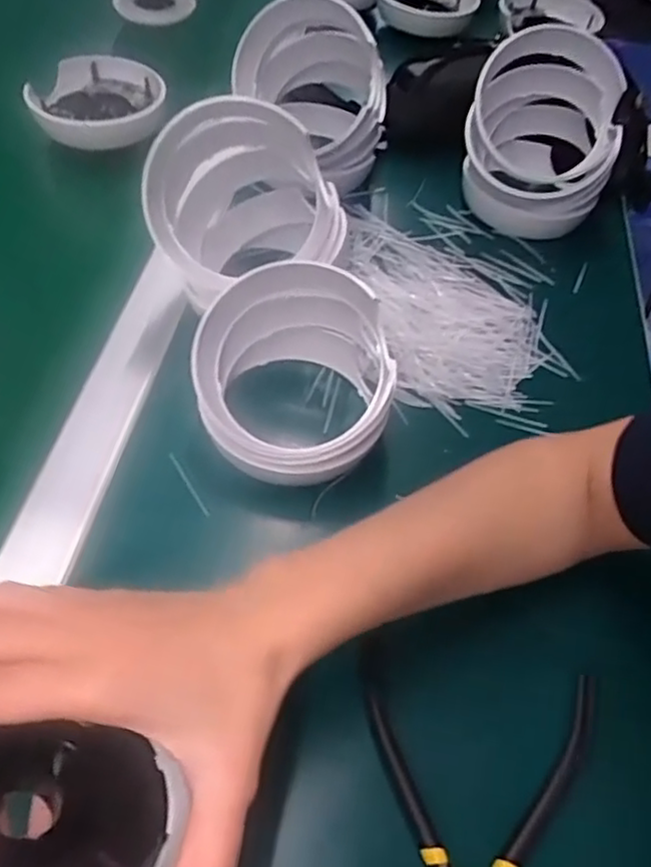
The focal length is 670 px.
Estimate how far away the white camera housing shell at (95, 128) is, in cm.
61.0
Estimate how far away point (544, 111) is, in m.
0.505
